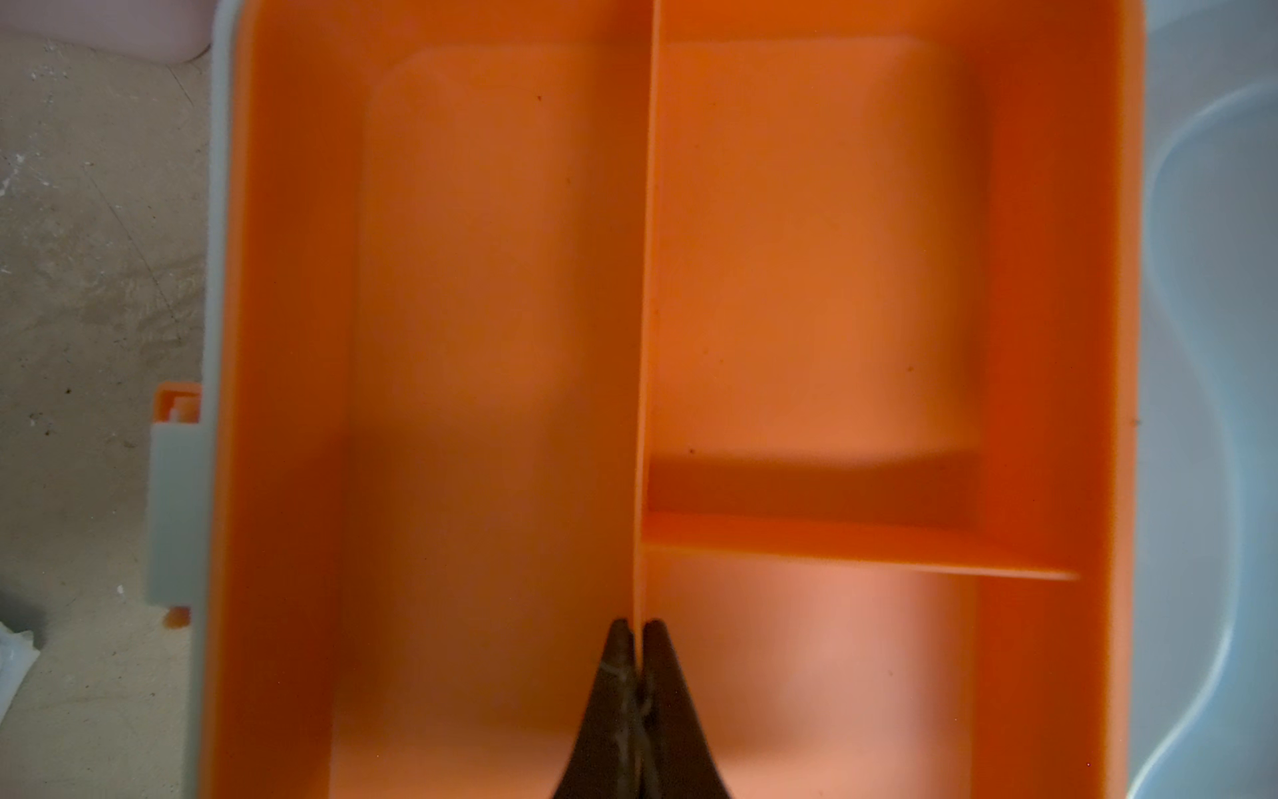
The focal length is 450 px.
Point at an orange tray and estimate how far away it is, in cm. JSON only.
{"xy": [681, 317], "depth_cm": 10.6}
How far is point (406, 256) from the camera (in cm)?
10.9
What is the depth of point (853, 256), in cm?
10.4
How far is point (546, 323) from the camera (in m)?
0.11
